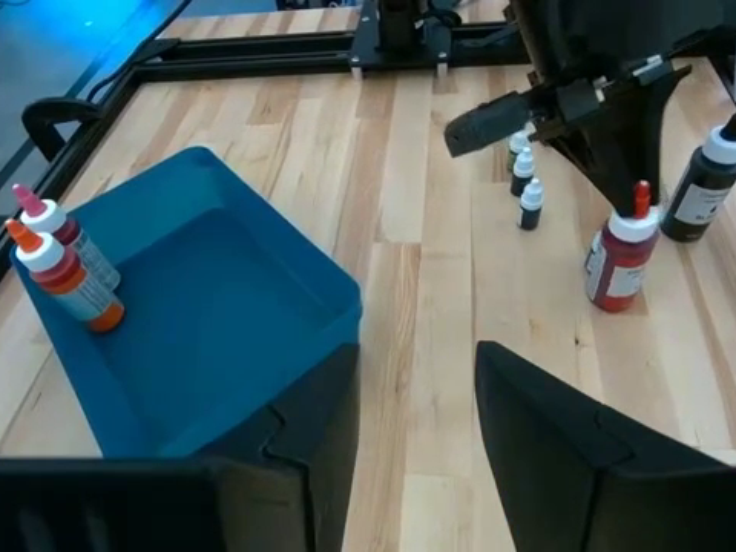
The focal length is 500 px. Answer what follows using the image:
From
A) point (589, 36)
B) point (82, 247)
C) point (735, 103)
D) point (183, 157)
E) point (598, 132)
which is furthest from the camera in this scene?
point (735, 103)

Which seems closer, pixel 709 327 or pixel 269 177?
pixel 709 327

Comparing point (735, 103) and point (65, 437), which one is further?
point (735, 103)

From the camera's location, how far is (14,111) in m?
2.40

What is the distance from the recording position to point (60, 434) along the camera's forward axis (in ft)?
1.21

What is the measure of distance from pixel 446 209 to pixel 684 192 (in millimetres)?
193

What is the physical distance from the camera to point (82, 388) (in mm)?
320

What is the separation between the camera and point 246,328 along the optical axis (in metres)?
0.41

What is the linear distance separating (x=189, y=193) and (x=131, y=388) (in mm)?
194

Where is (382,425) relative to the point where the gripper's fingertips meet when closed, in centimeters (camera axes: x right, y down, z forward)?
(-0.2, 8.4, 23.5)

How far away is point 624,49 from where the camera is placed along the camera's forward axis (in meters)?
0.25

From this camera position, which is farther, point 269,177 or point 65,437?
point 269,177

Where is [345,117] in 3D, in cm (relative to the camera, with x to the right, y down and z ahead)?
(-2.6, -18.5, 58.0)

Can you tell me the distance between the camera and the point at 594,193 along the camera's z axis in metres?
0.46

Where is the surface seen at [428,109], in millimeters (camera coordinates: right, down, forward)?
(70, -191, 570)

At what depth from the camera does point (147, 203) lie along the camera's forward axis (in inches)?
18.24

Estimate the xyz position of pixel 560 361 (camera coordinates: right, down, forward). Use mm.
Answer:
(140, 62, 358)

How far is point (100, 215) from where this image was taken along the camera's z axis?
0.44 meters

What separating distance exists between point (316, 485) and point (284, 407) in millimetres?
14

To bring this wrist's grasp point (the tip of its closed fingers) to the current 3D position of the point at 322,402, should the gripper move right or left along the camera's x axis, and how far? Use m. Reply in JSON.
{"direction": "left", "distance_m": 0.019}

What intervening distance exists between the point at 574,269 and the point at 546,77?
0.587 ft

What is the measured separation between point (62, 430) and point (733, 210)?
578 millimetres

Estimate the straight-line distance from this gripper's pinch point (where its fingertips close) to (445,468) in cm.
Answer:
24.0

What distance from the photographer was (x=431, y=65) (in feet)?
1.99

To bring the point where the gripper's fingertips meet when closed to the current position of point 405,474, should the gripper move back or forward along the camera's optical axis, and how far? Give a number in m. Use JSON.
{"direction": "forward", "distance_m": 0.213}

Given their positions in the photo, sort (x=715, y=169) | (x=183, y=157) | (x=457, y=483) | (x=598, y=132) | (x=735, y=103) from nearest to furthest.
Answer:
(x=598, y=132) → (x=457, y=483) → (x=715, y=169) → (x=183, y=157) → (x=735, y=103)

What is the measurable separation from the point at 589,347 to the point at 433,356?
11.5cm
